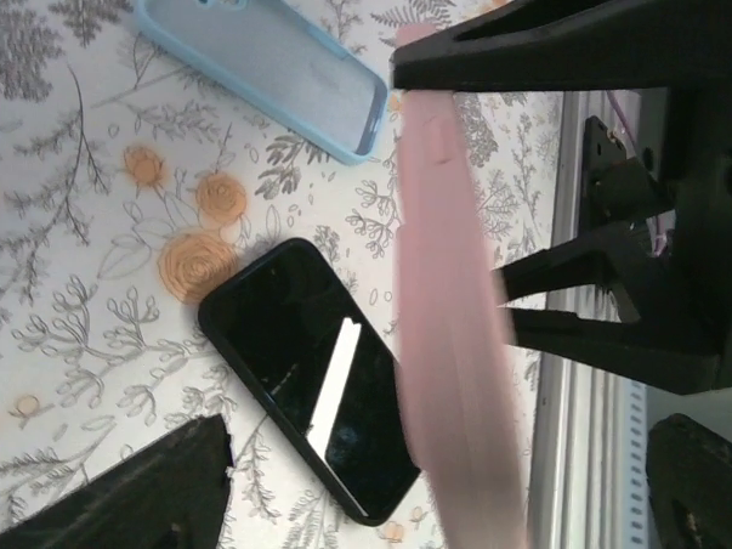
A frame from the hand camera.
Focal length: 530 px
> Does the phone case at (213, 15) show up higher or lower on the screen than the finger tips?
The phone case at (213, 15) is higher in the picture.
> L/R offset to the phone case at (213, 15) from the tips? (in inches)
5.1 in left, more or less.
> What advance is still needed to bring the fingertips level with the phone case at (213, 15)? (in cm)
Estimated 26.0 cm.
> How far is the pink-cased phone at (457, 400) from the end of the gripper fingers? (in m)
Roughly 0.013 m.
